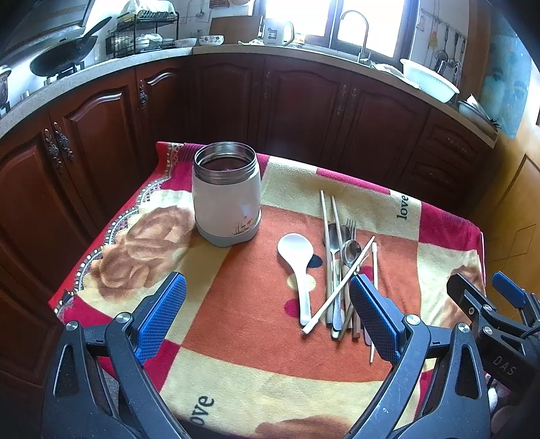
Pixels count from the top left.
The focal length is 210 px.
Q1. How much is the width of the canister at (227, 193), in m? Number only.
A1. 0.094

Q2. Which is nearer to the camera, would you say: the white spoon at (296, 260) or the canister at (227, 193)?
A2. canister

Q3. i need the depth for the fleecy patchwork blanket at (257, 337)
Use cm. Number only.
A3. 22.7

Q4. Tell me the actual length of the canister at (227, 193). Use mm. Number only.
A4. 152

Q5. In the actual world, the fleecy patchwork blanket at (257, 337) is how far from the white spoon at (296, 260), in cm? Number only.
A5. 12.5

